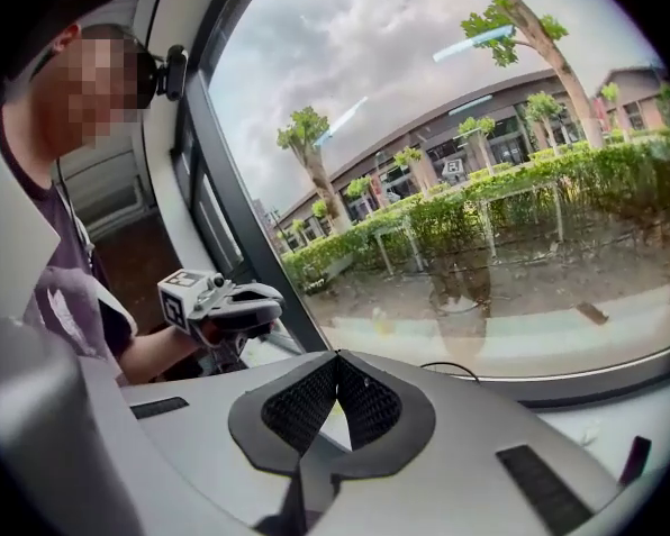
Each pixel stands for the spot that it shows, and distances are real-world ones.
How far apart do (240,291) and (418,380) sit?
270 millimetres

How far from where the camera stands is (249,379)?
6.4cm

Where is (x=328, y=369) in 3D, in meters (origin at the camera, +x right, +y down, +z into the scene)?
(-0.003, 0.059, 0.090)

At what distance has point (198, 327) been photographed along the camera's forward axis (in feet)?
0.65

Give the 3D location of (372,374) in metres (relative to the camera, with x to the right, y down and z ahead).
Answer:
(0.019, 0.052, 0.074)

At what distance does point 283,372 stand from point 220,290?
0.23 meters

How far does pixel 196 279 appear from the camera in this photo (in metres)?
0.23

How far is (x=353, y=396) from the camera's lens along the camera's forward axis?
0.271ft

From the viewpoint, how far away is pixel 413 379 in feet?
0.22

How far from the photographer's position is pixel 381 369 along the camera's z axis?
7.9cm

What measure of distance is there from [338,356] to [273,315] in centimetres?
15.6

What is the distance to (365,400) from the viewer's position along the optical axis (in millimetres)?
74

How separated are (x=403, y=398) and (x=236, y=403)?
65mm

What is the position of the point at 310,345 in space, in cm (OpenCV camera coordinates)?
(-12.1, 39.2, 80.8)

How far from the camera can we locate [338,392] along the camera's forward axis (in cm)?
9.5

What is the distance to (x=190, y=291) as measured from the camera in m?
0.20

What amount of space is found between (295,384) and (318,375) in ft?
0.06
